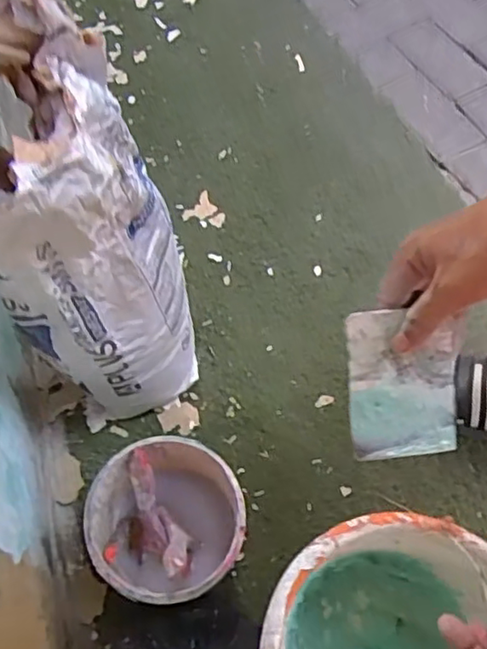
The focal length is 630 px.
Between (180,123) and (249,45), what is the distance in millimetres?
255

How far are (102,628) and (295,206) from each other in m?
0.694

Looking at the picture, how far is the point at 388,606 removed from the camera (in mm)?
681

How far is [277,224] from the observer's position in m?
1.047

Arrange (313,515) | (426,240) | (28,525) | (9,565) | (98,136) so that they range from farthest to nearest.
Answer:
(313,515), (28,525), (9,565), (98,136), (426,240)

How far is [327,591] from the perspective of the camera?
67.6cm

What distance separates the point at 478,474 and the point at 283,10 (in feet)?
3.217

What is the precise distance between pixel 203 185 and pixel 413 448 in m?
0.744

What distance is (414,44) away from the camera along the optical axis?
4.148ft

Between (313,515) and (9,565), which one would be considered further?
(313,515)

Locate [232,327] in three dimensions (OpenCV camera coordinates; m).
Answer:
(-0.018, 0.004, 0.954)

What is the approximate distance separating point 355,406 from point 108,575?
35.5cm

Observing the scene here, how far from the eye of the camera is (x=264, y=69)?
1.235m

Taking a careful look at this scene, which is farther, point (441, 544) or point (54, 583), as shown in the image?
point (54, 583)

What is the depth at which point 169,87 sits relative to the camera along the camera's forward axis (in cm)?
124.2

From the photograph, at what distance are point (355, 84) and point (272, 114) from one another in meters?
0.174

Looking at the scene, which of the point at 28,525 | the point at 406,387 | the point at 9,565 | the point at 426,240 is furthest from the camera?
the point at 28,525

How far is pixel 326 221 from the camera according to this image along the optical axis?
1040mm

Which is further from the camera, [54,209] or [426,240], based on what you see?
[54,209]

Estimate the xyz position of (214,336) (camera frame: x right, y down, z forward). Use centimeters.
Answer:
(-4.4, 1.8, 94.6)

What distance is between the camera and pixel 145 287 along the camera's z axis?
668 millimetres

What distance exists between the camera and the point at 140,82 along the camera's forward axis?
1.249 m

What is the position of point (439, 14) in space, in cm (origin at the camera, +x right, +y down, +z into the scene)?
(40.4, -64.2, 130.7)
